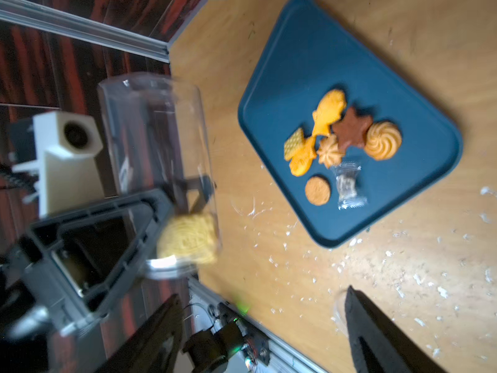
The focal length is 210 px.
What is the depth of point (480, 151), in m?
0.198
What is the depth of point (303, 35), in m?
0.308
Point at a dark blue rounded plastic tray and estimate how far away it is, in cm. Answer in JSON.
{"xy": [315, 54], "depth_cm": 29.9}
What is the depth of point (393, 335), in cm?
7.0
